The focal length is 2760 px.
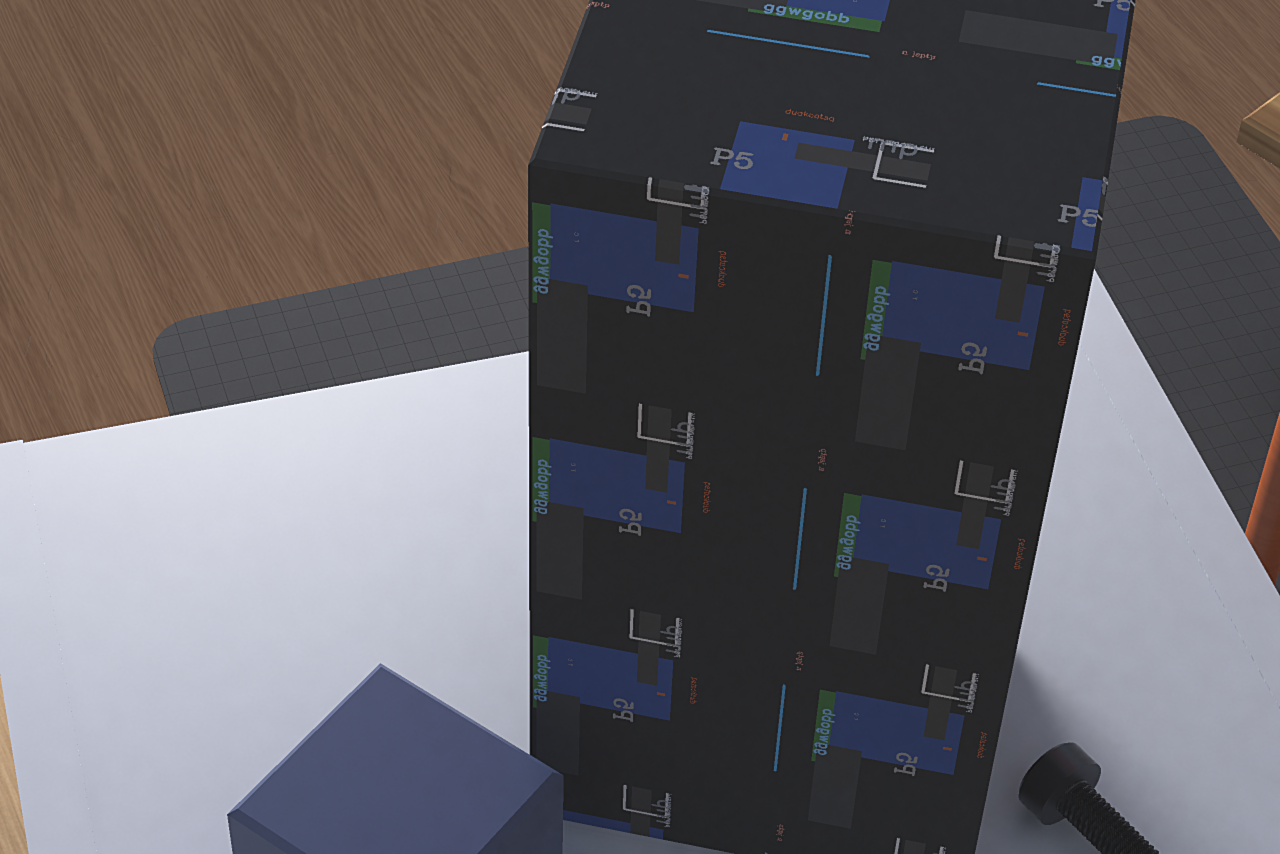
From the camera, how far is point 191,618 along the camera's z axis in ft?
1.80

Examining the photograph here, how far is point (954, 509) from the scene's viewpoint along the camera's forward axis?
0.43 meters

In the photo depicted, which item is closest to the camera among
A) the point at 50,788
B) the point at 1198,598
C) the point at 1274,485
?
the point at 50,788

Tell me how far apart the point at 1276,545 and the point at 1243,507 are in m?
0.18

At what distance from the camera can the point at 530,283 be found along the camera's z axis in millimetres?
417

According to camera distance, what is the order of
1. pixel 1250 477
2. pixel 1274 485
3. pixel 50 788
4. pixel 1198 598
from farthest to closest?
pixel 1250 477
pixel 1274 485
pixel 1198 598
pixel 50 788

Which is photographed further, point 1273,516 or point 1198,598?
point 1273,516

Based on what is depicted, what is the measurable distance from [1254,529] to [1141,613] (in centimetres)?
10.5

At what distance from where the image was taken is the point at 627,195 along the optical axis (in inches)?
15.72

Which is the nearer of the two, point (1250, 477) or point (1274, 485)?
point (1274, 485)

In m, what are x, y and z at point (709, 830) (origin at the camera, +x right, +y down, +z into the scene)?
(0.013, 0.074, 0.509)

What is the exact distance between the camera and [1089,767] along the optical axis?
1.683 ft

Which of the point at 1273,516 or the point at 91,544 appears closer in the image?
the point at 91,544

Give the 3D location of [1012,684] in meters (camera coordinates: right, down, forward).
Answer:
(0.073, 0.051, 0.543)

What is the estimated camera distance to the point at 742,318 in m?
0.41

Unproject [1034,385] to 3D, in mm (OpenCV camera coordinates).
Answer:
(59, -6, 409)

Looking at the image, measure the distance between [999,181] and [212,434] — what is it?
235mm

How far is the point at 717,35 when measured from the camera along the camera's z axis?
1.376 ft

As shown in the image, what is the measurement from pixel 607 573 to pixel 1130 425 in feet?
0.56

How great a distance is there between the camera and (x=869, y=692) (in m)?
0.47

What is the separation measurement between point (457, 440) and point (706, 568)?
0.14 metres

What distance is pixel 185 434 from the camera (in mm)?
582
